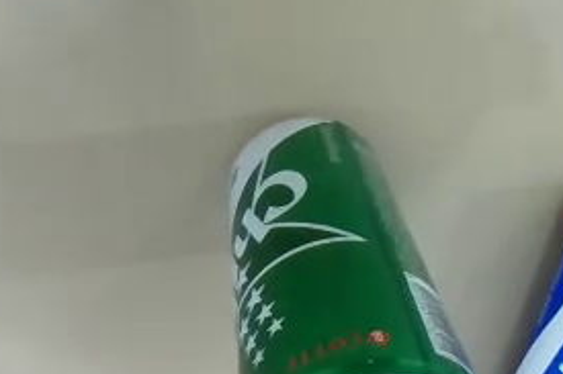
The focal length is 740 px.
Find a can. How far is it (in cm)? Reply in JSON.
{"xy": [330, 301], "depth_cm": 15.3}
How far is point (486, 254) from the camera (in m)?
0.286
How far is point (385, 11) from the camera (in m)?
0.237
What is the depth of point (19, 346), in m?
0.277
